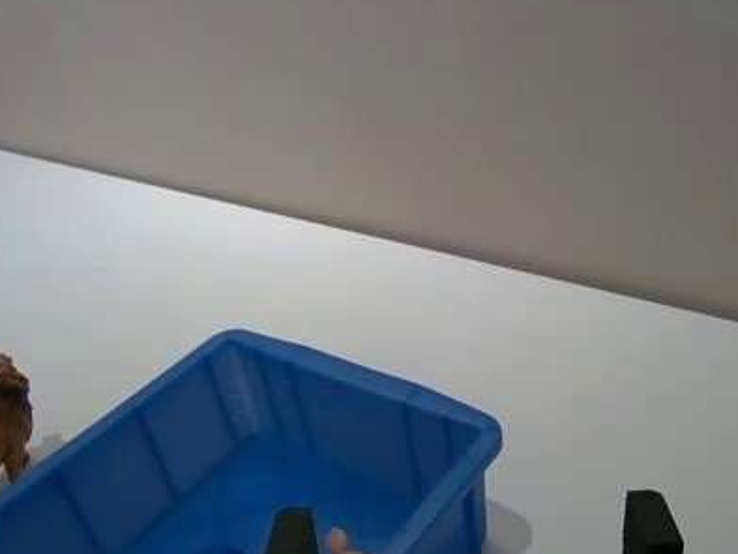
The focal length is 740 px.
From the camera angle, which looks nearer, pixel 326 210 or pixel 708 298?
pixel 708 298

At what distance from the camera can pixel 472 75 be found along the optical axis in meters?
0.52

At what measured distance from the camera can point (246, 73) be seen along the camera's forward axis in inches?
25.73

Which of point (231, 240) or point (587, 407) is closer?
point (587, 407)

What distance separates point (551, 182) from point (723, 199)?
120 millimetres

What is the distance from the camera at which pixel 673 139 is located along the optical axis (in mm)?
455

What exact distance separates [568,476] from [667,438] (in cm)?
6.4

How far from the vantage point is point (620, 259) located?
518mm

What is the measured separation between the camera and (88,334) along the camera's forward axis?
0.58 meters

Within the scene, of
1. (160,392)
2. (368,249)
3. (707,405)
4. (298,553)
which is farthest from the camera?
(368,249)

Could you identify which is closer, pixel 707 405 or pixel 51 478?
pixel 51 478

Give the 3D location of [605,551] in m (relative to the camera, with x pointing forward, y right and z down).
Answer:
(0.338, 0.114, 0.133)

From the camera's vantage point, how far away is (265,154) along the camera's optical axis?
0.69m

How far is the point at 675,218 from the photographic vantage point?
478 millimetres

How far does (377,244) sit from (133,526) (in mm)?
321

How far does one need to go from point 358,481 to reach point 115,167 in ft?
1.85

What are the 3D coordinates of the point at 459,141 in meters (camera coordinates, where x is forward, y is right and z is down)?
(0.555, 0.068, -0.101)

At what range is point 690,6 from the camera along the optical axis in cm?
41.4

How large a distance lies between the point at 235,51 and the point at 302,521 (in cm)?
55.1

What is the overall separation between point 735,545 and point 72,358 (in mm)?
456

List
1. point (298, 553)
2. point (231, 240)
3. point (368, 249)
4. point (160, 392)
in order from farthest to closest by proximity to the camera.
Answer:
point (231, 240) → point (368, 249) → point (160, 392) → point (298, 553)

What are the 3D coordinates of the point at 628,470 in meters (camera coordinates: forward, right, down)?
(0.379, 0.140, 0.105)

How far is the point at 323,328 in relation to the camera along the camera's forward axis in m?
0.54
